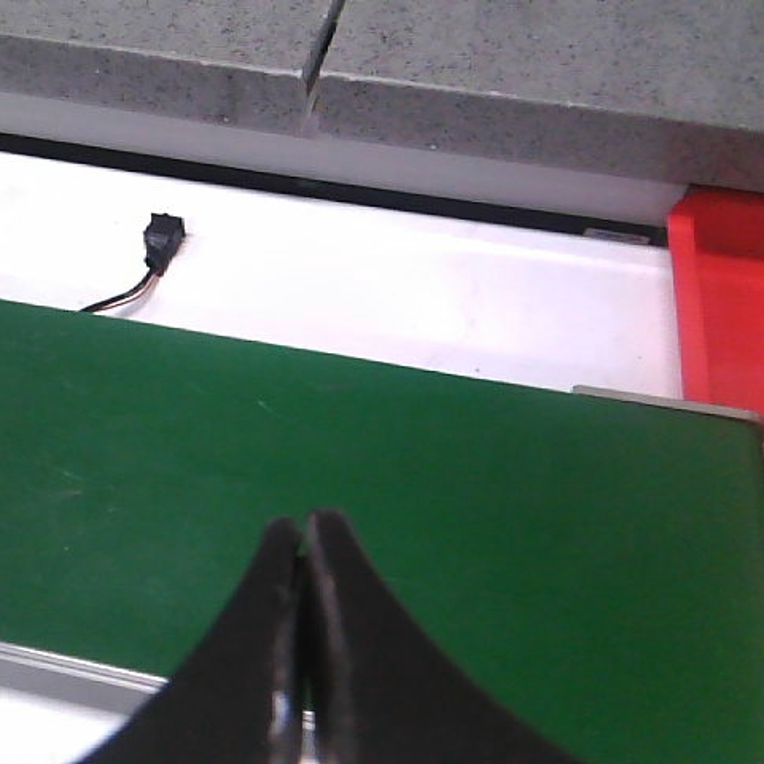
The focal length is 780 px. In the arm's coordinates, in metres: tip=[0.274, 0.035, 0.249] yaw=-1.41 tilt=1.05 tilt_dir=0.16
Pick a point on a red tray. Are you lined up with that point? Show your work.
Red tray: at (739, 245)
Going straight down, the gripper lands: below the picture
Error right in the picture ≈ 0.253 m
Error up in the picture ≈ 0.299 m
Picture right, in the arm's axes = (cos(yaw), sin(yaw)) = (cos(-1.41), sin(-1.41)) = (0.160, -0.987)
Picture up, in the arm's axes = (-sin(yaw), cos(yaw)) = (0.987, 0.160)
Move = error right · picture right + error up · picture up = 0.253 · (0.160, -0.987) + 0.299 · (0.987, 0.160) = (0.336, -0.202) m
New position = tip + move = (0.274, 0.035) + (0.336, -0.202) = (0.610, -0.167) m
Length of the move = √(0.336² + (-0.202)²) = 0.392 m
Lined up (within 0.02 m)? 0.392 ≥ 0.02, so no
